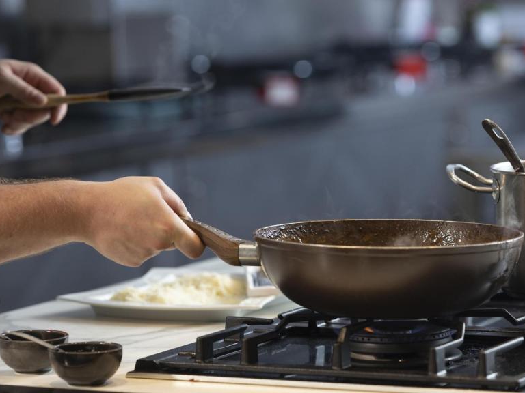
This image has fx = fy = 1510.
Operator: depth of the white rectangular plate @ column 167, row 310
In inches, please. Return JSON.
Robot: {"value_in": 73.8}
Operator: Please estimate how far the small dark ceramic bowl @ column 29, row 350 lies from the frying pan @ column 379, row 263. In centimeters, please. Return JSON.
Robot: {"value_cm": 36.8}
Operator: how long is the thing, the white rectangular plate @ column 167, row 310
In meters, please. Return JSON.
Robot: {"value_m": 0.284}
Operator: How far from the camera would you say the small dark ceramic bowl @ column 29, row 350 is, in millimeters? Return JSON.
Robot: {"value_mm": 1546}
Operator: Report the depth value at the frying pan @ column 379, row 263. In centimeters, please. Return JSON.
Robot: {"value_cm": 149.4}
